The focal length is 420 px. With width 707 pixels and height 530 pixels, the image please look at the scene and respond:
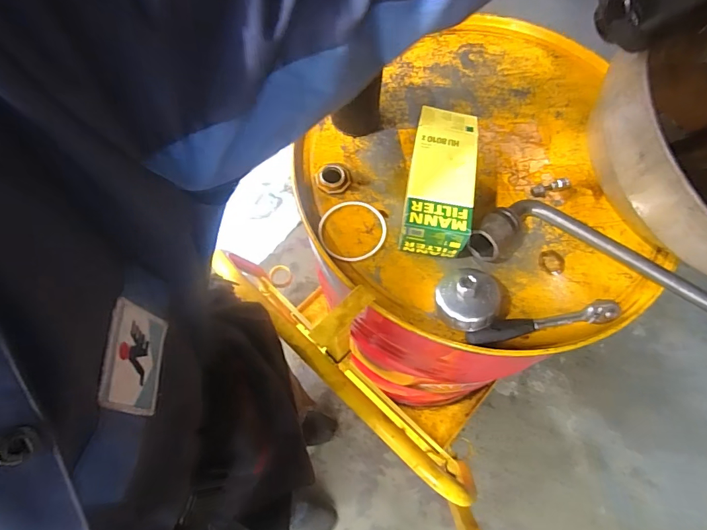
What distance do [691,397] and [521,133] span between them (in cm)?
131.2

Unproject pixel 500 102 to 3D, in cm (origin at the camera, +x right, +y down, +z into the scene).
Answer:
(23.5, -25.9, 64.0)

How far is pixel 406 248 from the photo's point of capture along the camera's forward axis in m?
0.529

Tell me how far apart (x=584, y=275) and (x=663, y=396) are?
3.880 feet

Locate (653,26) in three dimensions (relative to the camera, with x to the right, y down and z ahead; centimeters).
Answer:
(28.7, -22.8, 37.0)

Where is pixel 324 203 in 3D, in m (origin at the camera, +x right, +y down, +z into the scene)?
(-0.036, -0.083, 0.570)

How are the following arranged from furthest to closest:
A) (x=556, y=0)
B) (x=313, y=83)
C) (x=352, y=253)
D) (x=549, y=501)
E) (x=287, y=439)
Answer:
(x=556, y=0) → (x=549, y=501) → (x=352, y=253) → (x=287, y=439) → (x=313, y=83)

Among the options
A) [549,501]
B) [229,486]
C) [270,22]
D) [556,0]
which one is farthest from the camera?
[556,0]

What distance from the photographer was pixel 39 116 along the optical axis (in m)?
0.191

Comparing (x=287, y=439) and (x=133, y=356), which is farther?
(x=287, y=439)

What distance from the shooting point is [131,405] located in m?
0.264

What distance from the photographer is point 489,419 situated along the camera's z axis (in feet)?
4.284

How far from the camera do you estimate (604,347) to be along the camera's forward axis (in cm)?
137.7

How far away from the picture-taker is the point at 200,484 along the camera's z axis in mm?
345

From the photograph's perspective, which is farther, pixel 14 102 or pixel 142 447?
pixel 142 447

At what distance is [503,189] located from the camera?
0.584 m

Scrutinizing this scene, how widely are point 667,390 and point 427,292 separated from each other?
134.1cm

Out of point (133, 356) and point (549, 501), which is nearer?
point (133, 356)

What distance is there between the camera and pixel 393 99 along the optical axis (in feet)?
2.089

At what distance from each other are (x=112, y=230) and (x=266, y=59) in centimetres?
14.0

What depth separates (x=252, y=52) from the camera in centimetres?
26.8

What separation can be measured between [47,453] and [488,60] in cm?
72.8

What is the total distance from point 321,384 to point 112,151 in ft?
3.995
